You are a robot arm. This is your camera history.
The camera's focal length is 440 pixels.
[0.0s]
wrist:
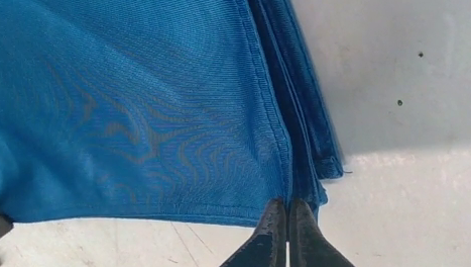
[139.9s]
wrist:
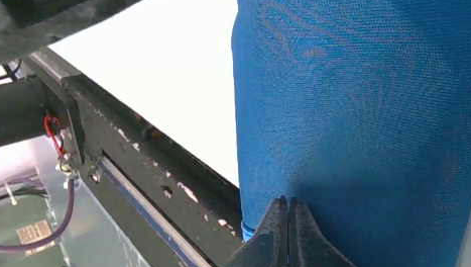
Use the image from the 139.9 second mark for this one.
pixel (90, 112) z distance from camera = 0.401 m
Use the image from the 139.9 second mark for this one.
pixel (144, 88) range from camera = 0.279 m
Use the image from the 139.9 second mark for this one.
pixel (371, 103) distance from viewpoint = 0.110 m
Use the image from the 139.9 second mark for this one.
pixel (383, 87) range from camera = 0.106 m
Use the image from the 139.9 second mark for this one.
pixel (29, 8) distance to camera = 0.075 m
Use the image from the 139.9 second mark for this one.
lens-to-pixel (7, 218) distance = 0.843 m
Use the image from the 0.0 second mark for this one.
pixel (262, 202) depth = 0.180 m
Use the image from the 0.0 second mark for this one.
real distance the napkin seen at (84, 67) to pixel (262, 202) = 0.096 m
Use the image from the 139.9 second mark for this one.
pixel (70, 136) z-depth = 0.455 m
